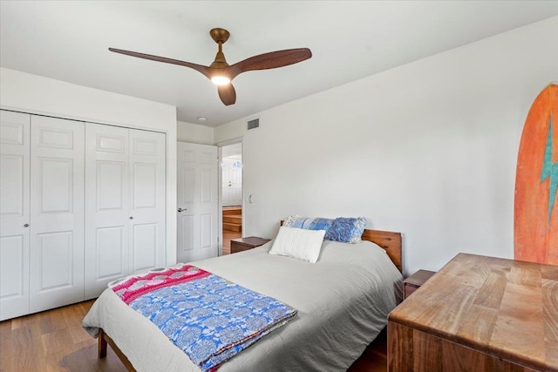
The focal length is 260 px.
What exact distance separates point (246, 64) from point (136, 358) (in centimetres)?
185

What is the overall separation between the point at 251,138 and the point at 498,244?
324 centimetres

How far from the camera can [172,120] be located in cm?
368

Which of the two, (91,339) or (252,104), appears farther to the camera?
(252,104)

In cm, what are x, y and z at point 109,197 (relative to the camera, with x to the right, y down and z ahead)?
(-207, 14, 320)

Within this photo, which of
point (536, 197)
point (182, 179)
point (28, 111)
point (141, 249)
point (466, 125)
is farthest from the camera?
point (182, 179)

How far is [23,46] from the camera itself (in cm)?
216

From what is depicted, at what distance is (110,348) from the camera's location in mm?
2104

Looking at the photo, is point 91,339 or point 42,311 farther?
point 42,311

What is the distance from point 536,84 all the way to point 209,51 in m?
2.51

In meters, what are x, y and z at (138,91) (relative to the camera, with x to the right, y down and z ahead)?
(-1.68, -1.13, 3.12)

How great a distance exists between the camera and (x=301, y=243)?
2.53 meters

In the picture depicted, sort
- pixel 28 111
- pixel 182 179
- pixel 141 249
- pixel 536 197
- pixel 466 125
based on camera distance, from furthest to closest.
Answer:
pixel 182 179 > pixel 141 249 > pixel 28 111 > pixel 466 125 > pixel 536 197

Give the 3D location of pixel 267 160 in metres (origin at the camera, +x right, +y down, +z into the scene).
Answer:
(-0.17, -0.38, 3.89)

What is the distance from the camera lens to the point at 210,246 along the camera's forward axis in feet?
15.2

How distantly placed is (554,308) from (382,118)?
6.91 ft

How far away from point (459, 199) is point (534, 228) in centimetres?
52

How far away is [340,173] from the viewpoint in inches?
118

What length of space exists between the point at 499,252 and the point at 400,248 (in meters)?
0.72

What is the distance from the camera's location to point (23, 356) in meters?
2.00

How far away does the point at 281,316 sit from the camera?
133 centimetres

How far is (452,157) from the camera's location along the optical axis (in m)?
2.23

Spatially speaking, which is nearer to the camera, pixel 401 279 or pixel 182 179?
pixel 401 279
